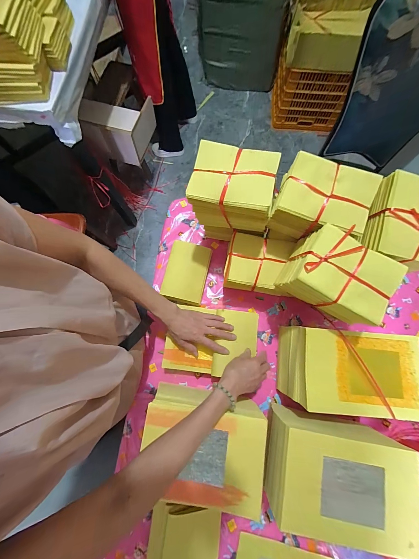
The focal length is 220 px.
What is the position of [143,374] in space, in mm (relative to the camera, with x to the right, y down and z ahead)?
(-173, 251, 578)

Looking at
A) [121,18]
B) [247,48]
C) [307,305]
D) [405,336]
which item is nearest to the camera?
[405,336]

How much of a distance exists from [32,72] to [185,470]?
3.593ft

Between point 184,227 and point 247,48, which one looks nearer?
point 184,227

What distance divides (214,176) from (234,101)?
1619 mm

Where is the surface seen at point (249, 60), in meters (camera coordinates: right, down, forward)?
(0.268, -1.462, 1.463)

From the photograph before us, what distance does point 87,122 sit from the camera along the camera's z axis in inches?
40.97

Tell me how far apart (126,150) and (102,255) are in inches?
39.64

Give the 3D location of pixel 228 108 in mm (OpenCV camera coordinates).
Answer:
(143, -1255, 1608)

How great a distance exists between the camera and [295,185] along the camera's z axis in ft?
1.345

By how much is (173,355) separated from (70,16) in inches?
46.52

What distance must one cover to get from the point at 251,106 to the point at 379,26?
42.01 inches

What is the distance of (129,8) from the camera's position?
3.404 feet

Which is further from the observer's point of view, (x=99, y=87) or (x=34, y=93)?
(x=99, y=87)

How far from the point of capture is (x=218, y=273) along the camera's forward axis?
0.647 meters

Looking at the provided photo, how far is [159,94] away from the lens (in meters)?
1.196

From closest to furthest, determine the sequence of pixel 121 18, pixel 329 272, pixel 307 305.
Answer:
pixel 329 272
pixel 307 305
pixel 121 18

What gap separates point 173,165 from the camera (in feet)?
5.042

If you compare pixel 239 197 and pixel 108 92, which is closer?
pixel 239 197

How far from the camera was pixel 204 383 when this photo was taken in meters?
0.581

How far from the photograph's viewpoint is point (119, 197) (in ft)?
4.184

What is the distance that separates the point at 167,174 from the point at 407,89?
124.9cm

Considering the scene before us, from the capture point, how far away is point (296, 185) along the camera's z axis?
41.0 cm
